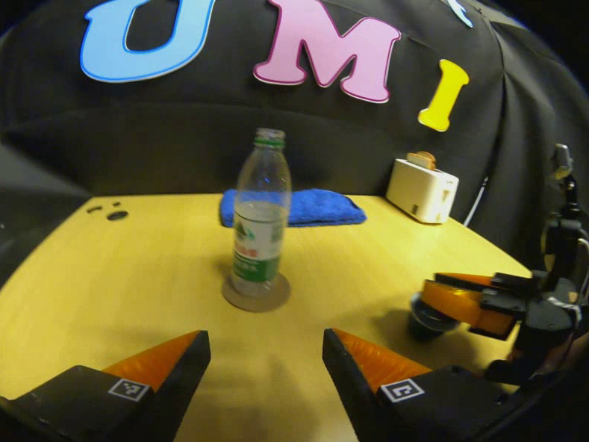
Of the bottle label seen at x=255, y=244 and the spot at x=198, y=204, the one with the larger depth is the spot at x=198, y=204.
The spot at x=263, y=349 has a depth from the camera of 0.239 m.
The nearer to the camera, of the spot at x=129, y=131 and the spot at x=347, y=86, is the spot at x=129, y=131.
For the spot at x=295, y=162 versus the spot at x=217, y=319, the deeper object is the spot at x=295, y=162.
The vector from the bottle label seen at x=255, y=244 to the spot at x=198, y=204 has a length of 0.378 m.
